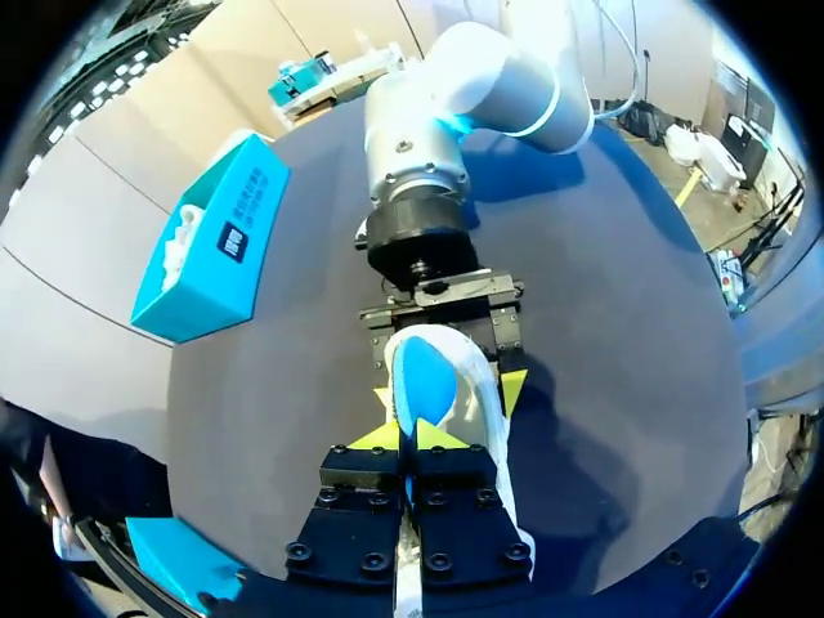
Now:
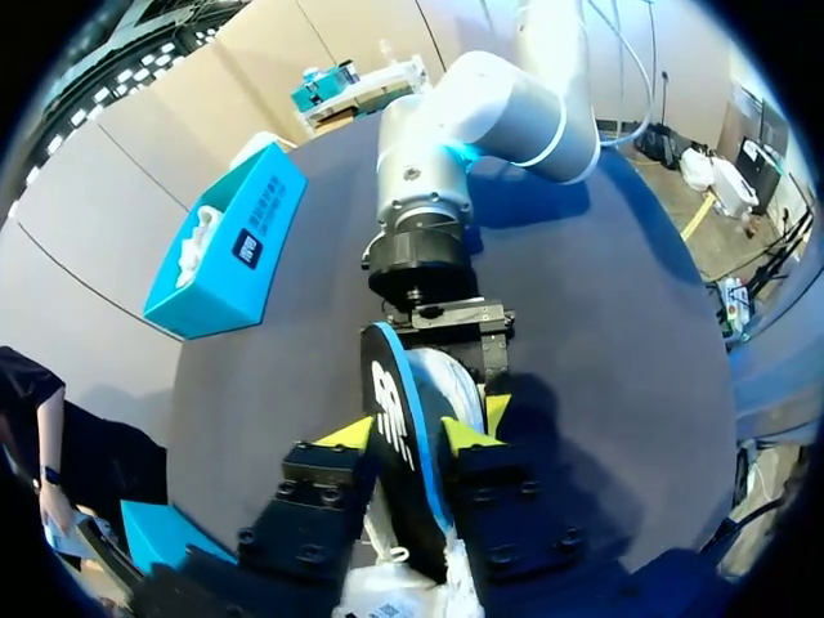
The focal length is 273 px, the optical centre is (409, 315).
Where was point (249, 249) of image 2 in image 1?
[234, 242]
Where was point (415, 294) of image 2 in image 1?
[419, 266]
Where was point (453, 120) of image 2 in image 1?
[445, 91]
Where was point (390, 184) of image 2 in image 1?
[382, 159]
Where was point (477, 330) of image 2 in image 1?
[485, 303]
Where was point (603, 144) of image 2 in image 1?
[594, 116]
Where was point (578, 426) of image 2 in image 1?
[595, 399]
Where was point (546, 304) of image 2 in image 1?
[551, 275]
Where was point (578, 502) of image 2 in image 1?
[601, 477]
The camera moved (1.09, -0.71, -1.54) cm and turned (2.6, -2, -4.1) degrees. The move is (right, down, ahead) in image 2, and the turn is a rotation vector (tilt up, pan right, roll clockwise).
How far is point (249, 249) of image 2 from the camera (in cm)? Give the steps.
Same point in image 1: (234, 242)
Lens distortion: too large to triangulate
Estimated depth ~ 38.1 cm
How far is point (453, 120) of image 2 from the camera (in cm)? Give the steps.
Same point in image 1: (445, 91)
Lens distortion: too large to triangulate
Estimated depth ~ 18.9 cm
